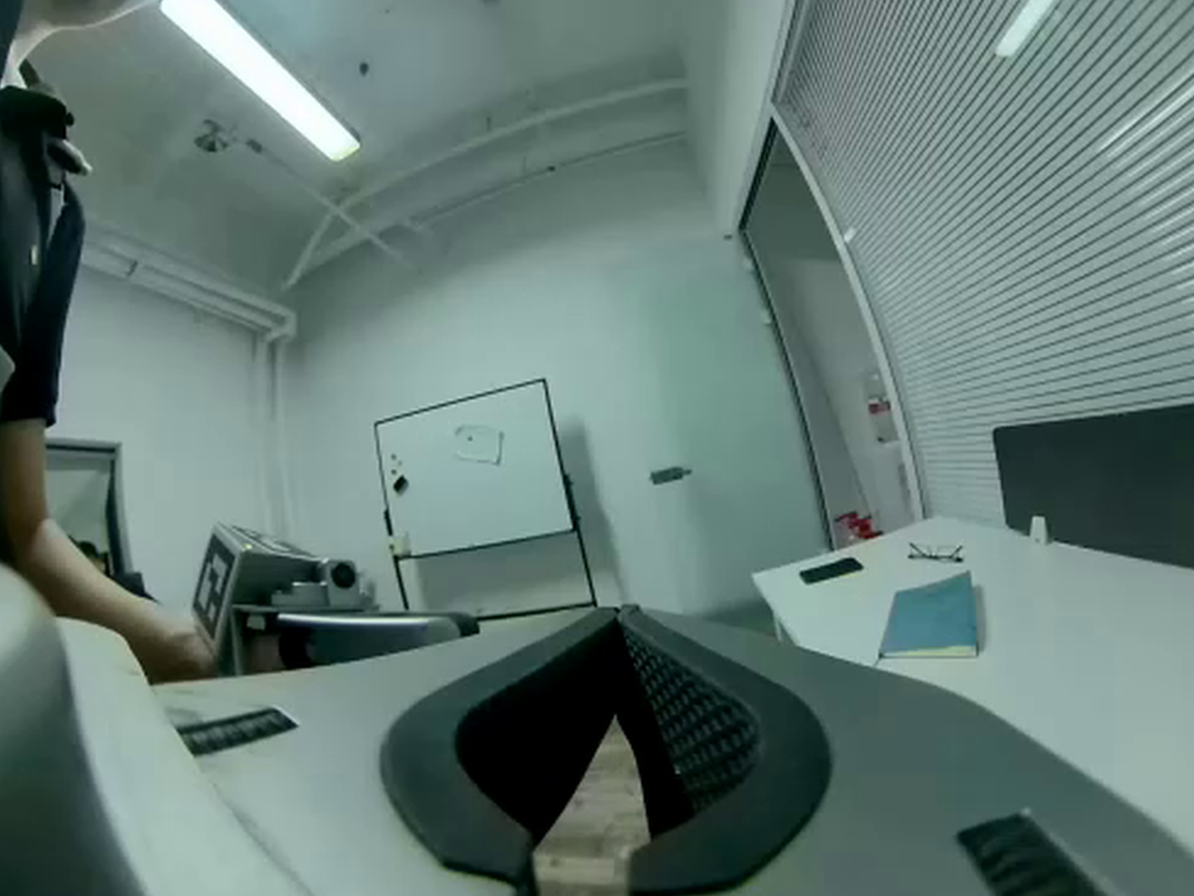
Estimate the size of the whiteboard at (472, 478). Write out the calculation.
Real size ≈ 84.4 cm
Edge pixels: (458, 403), (485, 545)
Size in the image = √((485 − 458)² + (545 − 403)²) = 145 px
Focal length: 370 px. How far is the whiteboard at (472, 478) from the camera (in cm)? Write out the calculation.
Depth = focal length × real size / size in the image = 370 × 84.4 / 145 = 215.4 cm
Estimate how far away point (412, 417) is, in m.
2.09
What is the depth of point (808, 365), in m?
2.17
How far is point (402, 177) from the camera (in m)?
2.10
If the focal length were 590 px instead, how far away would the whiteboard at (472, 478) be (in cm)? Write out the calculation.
Depth = focal length × real size / size in the image = 590 × 84.4 / 145 = 343.4 cm
